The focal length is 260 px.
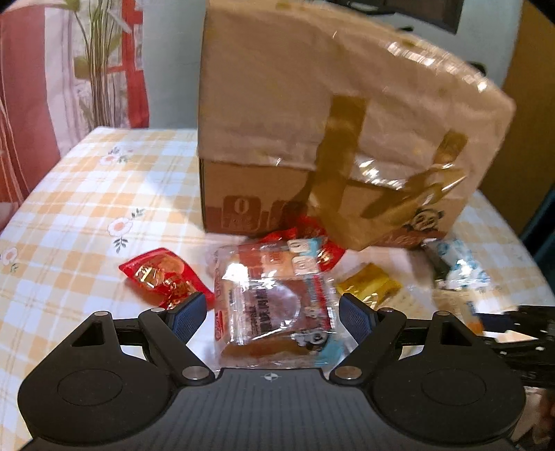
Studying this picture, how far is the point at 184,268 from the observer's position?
0.224 meters

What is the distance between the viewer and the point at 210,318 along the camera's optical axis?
0.659ft

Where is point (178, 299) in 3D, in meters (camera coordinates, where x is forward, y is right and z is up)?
(0.197, -0.076, -0.051)

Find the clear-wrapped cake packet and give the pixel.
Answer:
(274, 295)

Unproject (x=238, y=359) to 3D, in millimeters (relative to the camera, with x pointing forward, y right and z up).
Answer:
(157, -22, -82)

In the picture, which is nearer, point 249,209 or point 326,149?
point 326,149

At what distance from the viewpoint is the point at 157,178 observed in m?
0.323

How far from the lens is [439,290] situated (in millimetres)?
247

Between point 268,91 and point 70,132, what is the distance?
1.596ft

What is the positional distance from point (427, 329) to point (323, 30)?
17.6cm

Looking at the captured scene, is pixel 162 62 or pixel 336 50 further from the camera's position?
pixel 162 62

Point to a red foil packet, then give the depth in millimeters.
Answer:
[163,276], 203 millimeters

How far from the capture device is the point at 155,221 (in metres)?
0.267

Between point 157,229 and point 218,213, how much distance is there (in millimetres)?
74

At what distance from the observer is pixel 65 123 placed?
36.1cm

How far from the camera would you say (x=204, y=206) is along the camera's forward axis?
9.40 inches

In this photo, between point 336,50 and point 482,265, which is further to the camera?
point 482,265

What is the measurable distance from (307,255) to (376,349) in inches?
5.42

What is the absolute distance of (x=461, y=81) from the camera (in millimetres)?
135

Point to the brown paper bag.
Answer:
(333, 139)
